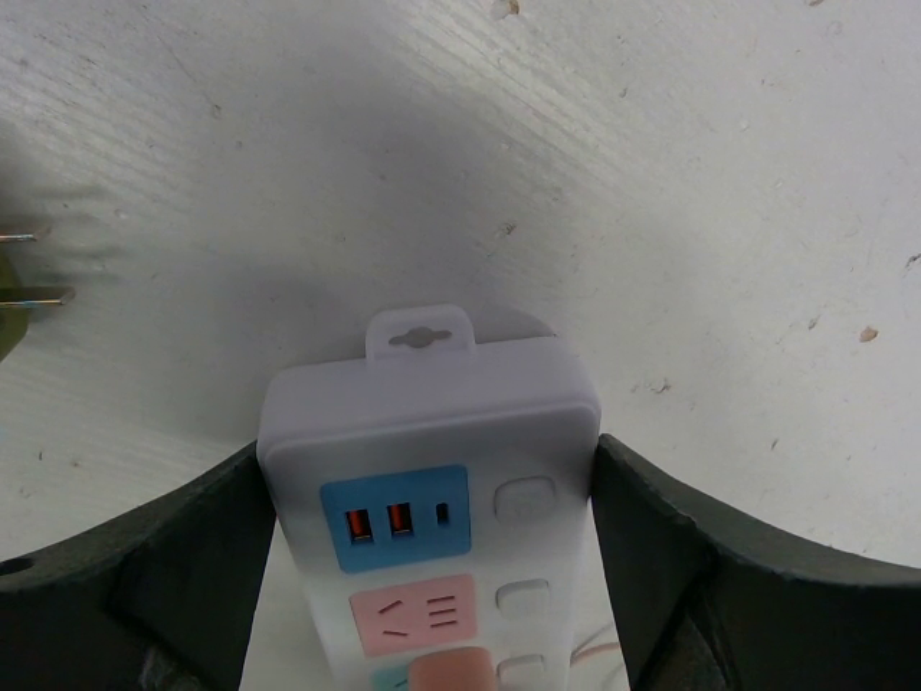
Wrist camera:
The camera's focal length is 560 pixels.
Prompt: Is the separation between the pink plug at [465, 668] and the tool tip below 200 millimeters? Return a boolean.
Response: true

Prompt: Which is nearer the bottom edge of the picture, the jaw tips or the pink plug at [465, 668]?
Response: The pink plug at [465, 668] is closer to the bottom edge than the jaw tips.

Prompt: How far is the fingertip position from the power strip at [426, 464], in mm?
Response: The distance from the fingertips to the power strip at [426, 464] is 25 millimeters.

